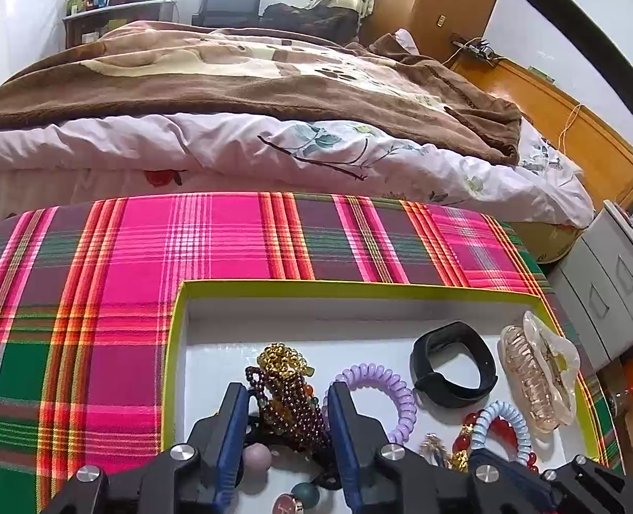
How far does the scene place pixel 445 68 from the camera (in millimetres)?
1383

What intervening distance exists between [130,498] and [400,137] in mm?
699

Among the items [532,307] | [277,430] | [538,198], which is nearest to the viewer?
[277,430]

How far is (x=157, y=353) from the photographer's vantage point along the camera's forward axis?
152 millimetres

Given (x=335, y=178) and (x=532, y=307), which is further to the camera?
(x=335, y=178)

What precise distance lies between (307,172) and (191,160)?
18.6 cm

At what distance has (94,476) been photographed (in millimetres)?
51

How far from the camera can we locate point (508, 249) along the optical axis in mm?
331

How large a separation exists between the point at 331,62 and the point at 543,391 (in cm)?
124.4

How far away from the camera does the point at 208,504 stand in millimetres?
55

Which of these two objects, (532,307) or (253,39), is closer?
(532,307)

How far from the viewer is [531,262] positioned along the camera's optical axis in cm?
33.2

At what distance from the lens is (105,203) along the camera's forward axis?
0.722ft

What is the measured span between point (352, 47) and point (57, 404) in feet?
6.850

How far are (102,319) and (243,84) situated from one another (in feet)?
2.084

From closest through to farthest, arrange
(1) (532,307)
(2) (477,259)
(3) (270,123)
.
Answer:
(1) (532,307), (2) (477,259), (3) (270,123)

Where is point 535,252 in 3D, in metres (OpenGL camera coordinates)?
(0.687, 0.045, -0.833)

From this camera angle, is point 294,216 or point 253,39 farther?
point 253,39

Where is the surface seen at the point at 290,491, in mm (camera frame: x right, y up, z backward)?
(-10, -102, -113)

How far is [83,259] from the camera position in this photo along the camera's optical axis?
179mm

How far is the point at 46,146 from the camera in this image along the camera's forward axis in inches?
13.85

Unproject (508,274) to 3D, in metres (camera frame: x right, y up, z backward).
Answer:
(0.203, -0.011, -0.294)

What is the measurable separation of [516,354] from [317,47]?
1699mm
